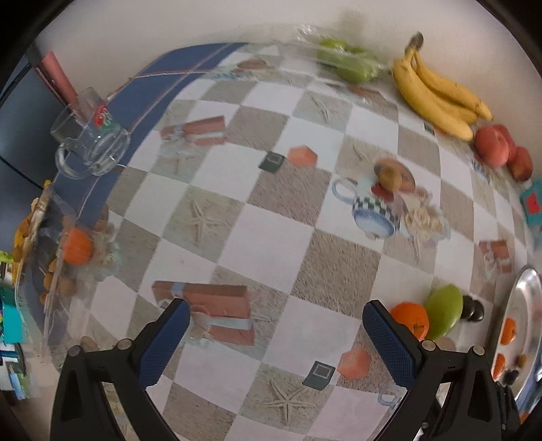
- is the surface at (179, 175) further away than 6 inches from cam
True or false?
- true
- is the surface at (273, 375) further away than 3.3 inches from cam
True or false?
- true
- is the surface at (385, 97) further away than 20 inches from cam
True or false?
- false
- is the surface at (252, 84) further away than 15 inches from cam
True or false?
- false
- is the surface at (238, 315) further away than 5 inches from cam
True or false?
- true
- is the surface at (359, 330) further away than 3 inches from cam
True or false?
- true
